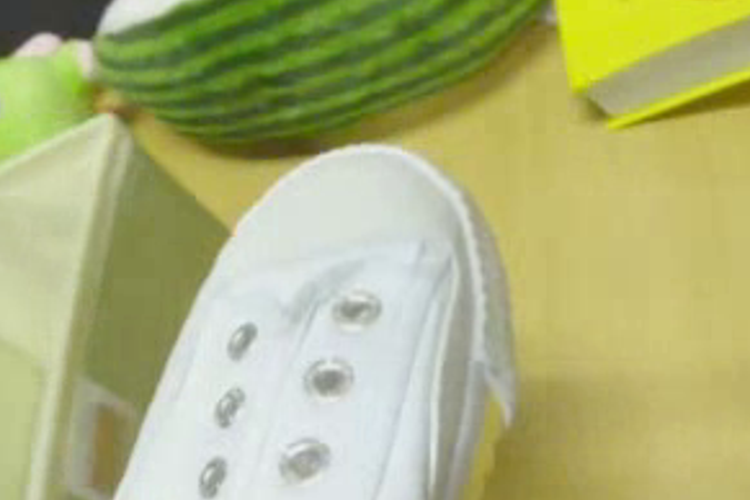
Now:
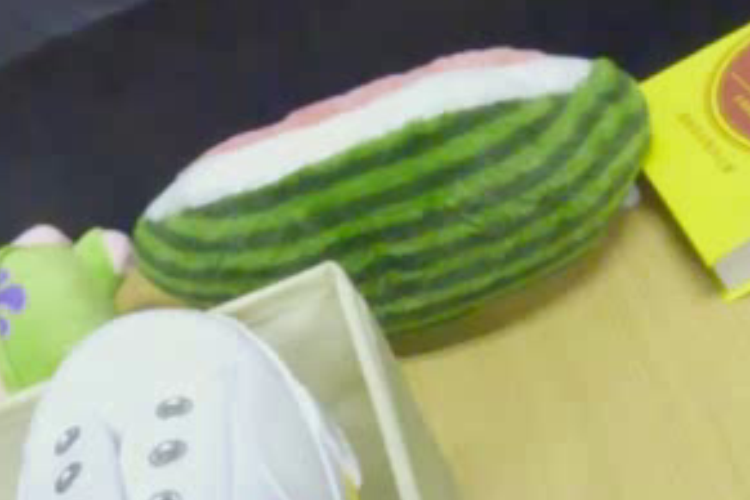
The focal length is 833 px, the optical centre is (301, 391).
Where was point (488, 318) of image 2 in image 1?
[383, 124]
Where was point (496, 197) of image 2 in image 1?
[349, 24]
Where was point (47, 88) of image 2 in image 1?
out of view
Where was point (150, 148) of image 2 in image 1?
out of view
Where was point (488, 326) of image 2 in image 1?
[380, 136]
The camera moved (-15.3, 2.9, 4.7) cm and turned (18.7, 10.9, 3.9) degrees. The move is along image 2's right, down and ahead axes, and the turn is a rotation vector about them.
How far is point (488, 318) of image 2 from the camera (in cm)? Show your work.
Same point in image 1: (383, 124)
Lens distortion: too large to triangulate
Estimated depth ≈ 44.7 cm
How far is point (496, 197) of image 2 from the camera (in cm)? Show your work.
Same point in image 1: (349, 24)
Lens distortion: too large to triangulate
Estimated depth ≈ 37.6 cm
